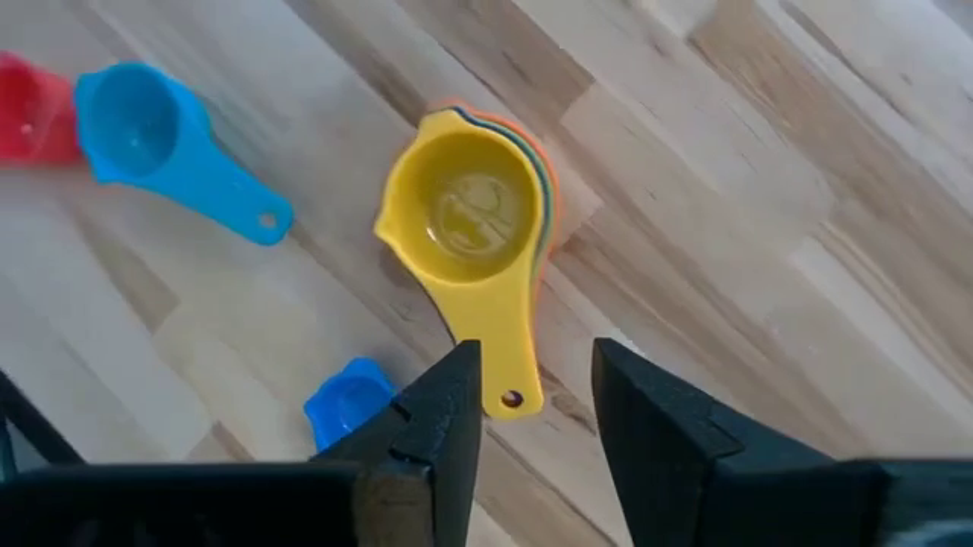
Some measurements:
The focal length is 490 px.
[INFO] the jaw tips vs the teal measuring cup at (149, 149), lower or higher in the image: lower
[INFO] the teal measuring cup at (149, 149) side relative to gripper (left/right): left
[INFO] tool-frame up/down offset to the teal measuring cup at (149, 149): 22 mm up
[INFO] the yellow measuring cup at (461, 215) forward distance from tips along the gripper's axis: 158 mm
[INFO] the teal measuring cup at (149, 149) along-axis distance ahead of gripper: 211 mm
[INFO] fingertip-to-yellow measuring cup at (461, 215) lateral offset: 29 mm to the left
